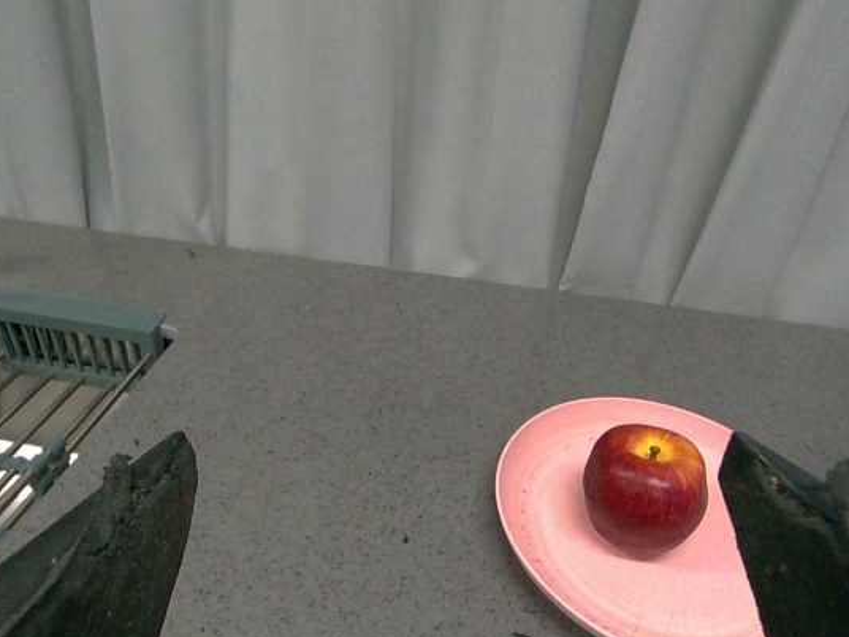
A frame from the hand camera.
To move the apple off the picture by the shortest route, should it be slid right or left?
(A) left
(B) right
B
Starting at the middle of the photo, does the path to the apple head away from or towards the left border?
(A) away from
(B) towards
A
